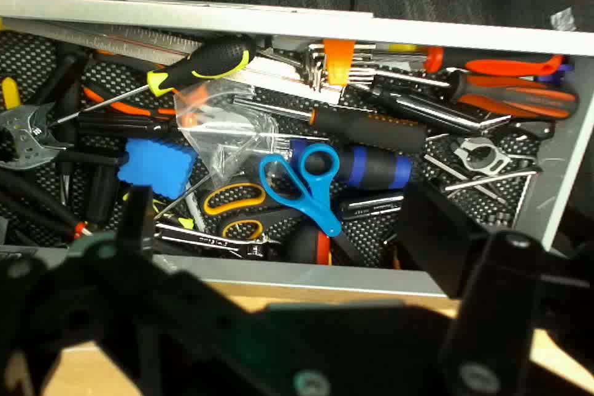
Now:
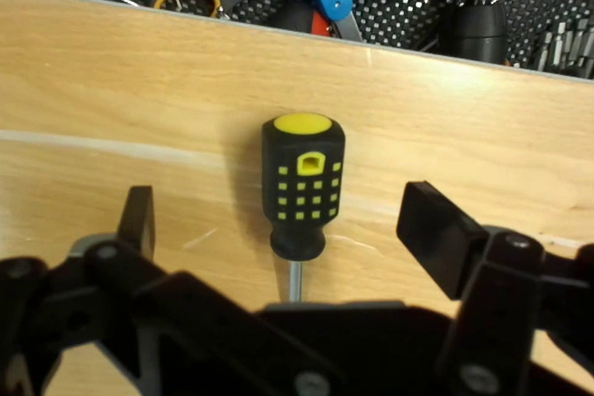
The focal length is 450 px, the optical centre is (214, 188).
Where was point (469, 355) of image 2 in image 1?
on the gripper
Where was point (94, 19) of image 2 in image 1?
hidden
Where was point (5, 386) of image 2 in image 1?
on the gripper
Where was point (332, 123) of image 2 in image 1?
hidden
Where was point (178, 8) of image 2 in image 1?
[236, 232]
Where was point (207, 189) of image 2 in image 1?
hidden
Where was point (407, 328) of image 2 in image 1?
on the gripper
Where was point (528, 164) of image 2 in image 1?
hidden
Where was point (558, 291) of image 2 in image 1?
on the gripper
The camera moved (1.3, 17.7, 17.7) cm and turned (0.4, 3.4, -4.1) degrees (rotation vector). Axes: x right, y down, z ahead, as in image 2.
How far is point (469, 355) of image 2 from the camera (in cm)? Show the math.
In image 1: it moves with the camera, so can't triangulate
Depth ≈ 7.1 cm
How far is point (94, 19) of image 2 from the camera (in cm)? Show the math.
In image 1: hidden, so can't triangulate
Depth ≈ 20.8 cm
